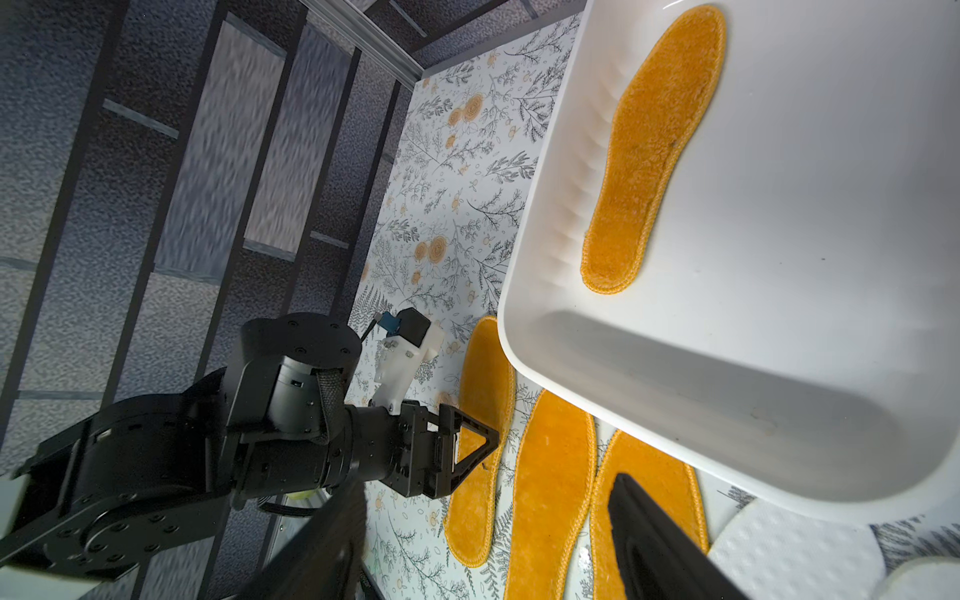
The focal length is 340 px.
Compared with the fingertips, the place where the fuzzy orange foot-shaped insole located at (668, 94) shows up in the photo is higher.
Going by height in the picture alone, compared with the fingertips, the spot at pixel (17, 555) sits lower.
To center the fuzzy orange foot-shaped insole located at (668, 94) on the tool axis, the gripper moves 155 millimeters to the right and 108 millimeters up.
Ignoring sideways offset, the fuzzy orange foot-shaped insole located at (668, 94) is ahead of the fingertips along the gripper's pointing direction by 271 millimeters.
